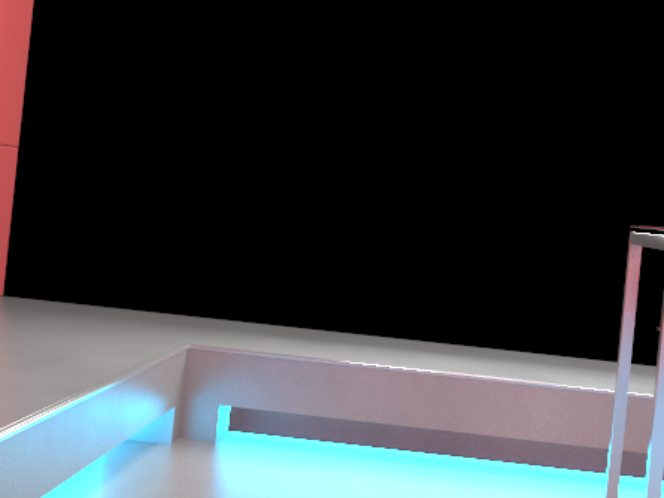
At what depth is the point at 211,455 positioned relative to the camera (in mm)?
3415

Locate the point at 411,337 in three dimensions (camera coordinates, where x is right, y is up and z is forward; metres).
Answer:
(0.26, -0.29, 4.34)

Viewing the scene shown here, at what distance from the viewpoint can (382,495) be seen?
10.3 ft

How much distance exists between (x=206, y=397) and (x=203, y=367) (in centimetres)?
8

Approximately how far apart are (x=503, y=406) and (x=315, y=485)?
2.02 feet

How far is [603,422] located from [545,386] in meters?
0.18

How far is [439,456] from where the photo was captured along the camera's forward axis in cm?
370

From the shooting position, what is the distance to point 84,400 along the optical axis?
2600 millimetres

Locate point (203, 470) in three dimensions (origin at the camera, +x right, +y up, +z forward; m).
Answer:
(-0.31, -0.53, 3.23)

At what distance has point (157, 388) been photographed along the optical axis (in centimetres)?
326

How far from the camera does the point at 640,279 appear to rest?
426 centimetres

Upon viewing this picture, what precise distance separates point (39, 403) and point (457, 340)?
6.80 feet

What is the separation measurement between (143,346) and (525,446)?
3.61 ft

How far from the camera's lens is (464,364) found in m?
3.79

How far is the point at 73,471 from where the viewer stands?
259cm

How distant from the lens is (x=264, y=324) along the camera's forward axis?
439 cm

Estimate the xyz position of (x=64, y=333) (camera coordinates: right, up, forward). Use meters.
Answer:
(-0.72, -0.23, 3.60)
